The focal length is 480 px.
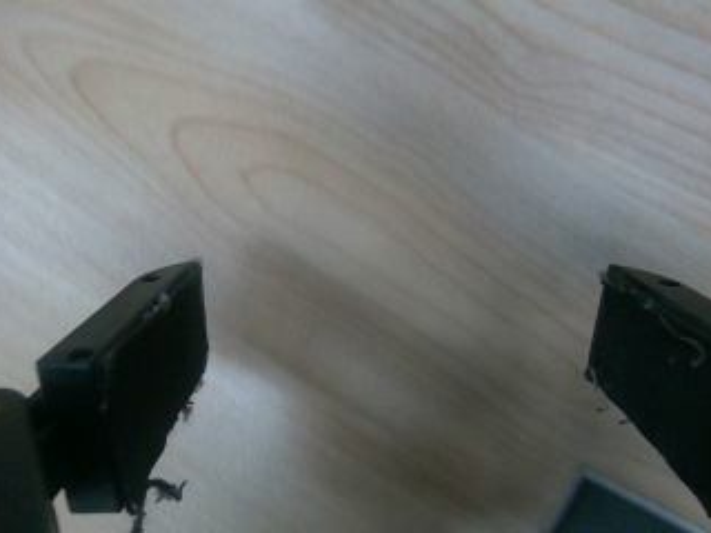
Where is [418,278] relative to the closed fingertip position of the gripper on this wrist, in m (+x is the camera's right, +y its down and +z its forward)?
(0.008, -0.003, 0.007)

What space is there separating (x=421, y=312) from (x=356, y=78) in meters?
0.060

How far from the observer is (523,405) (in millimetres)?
120

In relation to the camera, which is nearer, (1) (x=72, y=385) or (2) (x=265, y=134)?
(1) (x=72, y=385)

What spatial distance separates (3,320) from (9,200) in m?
0.030

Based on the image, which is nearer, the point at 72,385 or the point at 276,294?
the point at 72,385

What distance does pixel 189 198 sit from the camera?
120 millimetres

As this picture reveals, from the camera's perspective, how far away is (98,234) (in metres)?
0.120

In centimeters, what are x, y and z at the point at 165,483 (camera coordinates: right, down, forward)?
(-4.8, 5.4, 12.0)

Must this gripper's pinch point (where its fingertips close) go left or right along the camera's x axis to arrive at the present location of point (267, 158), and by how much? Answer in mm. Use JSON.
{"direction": "left", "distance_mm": 29}

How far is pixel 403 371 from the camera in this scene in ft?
0.392

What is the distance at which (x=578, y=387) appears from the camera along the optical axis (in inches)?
4.70

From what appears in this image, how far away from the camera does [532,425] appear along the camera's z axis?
120 millimetres

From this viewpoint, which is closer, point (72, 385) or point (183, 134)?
point (72, 385)

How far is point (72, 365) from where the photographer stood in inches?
2.40

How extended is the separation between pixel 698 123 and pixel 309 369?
0.114 meters

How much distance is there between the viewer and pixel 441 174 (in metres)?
0.120

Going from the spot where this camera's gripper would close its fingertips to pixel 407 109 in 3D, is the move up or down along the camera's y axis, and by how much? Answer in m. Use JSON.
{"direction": "up", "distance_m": 0.045}

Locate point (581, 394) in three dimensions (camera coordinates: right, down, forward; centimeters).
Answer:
(5.6, 3.2, 11.9)

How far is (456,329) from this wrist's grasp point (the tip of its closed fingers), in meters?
0.021

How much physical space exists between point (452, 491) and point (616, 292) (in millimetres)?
65

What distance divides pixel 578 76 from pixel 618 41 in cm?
1.3

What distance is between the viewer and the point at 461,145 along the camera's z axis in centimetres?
12.0

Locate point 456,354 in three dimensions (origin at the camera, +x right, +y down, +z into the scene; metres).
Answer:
(0.025, 0.022, 0.120)

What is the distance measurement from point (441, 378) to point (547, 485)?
0.037 meters
